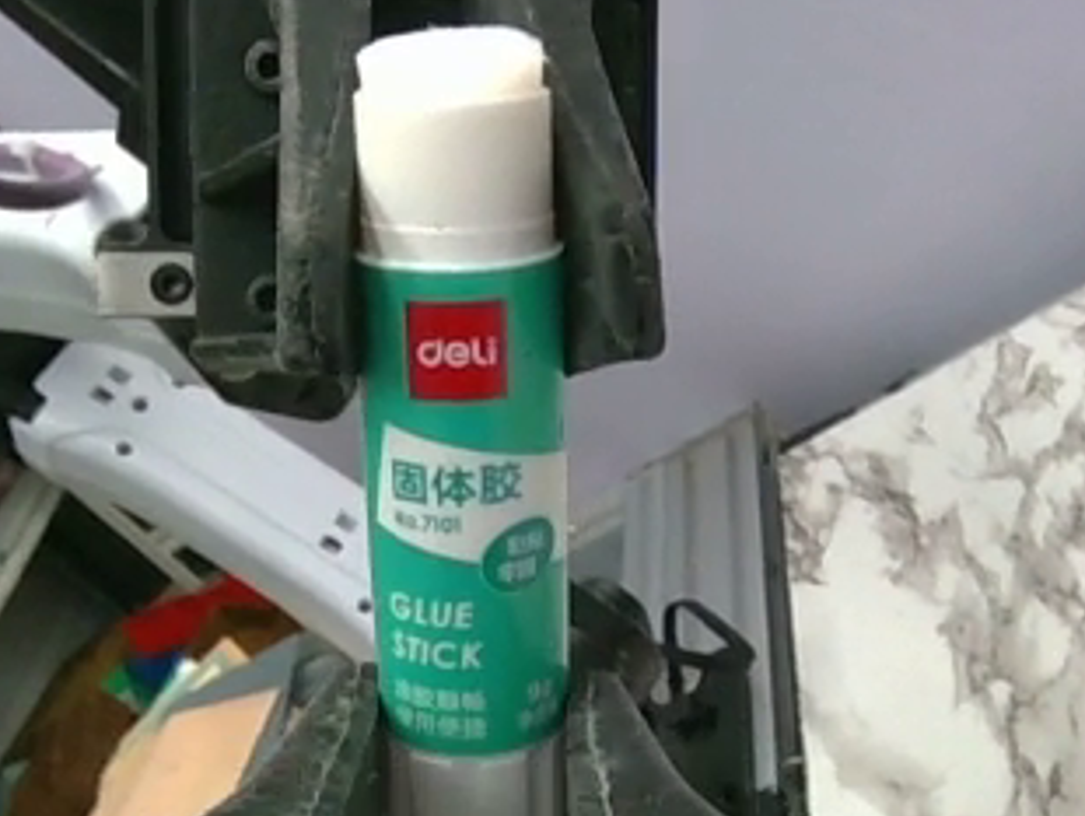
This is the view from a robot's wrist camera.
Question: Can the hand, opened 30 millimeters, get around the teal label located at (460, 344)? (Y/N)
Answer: Y

